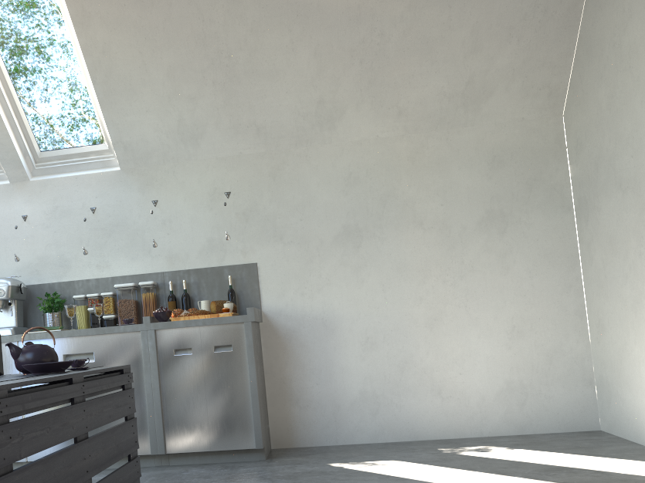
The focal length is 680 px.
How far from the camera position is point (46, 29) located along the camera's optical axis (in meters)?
4.90

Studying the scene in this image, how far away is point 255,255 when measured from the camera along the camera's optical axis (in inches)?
212

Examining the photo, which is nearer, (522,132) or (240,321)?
(240,321)

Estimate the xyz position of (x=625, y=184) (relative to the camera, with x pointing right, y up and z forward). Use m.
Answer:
(1.85, 0.34, 4.56)

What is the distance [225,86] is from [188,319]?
5.81 ft

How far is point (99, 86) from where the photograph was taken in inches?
198

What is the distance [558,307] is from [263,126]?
259 cm

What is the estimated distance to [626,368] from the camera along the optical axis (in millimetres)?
4714

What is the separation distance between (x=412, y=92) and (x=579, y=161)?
4.20 feet

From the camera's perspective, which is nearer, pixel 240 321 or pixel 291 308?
pixel 240 321

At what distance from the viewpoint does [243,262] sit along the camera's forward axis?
5.38 meters

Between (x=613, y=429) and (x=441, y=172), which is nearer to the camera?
(x=613, y=429)

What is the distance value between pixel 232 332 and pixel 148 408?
2.71 ft

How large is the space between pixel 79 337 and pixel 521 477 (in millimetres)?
3082

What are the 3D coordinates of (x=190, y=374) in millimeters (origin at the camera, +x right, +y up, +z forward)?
(-952, -955, 4725)

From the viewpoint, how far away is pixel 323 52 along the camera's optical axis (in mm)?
5026

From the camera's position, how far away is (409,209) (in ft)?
17.8

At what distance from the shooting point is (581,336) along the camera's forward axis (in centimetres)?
529

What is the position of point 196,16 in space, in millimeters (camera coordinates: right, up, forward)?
(-863, 1559, 4777)

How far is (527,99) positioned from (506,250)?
1121 millimetres

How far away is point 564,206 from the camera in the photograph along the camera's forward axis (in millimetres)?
5423
